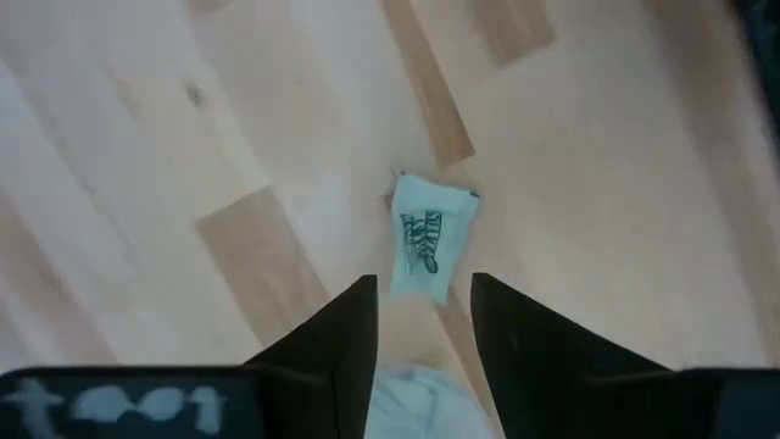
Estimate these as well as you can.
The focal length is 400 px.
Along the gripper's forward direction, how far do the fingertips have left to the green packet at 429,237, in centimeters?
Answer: Looks like 5.6 centimeters.
